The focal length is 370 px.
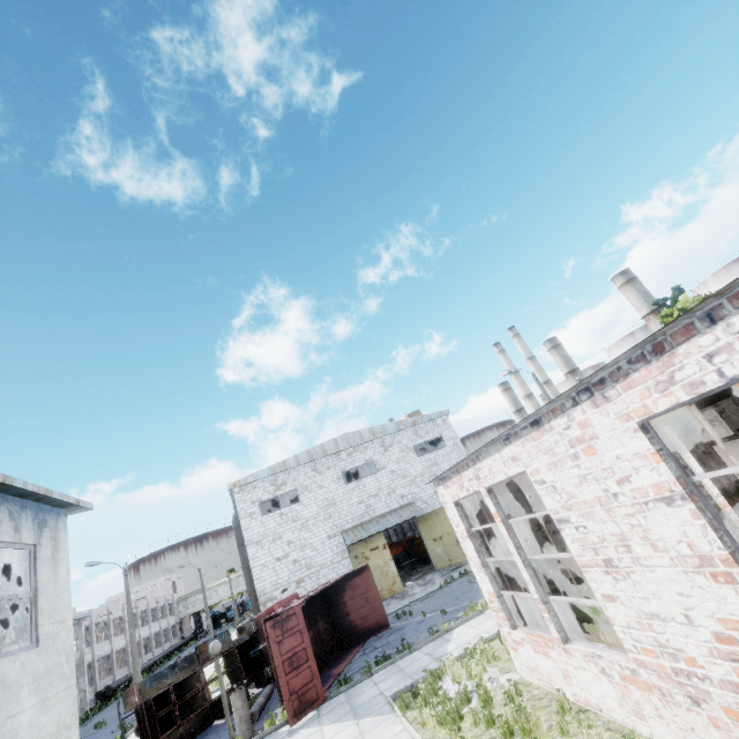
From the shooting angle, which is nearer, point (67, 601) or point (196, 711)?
point (67, 601)

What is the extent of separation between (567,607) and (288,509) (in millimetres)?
21005

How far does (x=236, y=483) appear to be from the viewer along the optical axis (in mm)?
27047

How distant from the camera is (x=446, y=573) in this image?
86.9ft

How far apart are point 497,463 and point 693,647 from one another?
369 centimetres

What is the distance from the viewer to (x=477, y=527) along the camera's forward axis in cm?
952

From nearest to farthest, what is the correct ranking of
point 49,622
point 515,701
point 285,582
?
point 515,701
point 49,622
point 285,582

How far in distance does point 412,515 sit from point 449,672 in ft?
57.2

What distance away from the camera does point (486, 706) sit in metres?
7.84

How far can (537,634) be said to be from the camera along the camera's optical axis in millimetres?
8148

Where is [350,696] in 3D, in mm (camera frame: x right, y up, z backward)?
(-641, -11005, -12422)

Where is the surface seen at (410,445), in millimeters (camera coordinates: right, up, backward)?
(3449, -6365, -31094)

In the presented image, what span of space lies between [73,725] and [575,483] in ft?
38.3

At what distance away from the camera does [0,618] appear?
8.72 meters

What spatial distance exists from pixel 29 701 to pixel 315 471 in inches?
858

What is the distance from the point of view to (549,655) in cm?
777

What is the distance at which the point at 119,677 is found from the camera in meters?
43.2

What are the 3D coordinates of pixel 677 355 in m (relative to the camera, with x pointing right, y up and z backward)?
(3.37, 0.16, -4.05)

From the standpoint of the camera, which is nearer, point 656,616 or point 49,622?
point 656,616

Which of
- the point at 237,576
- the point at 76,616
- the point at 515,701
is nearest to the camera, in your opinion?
the point at 515,701

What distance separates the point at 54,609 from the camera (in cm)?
854

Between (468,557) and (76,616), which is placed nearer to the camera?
(468,557)

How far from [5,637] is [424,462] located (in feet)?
84.0
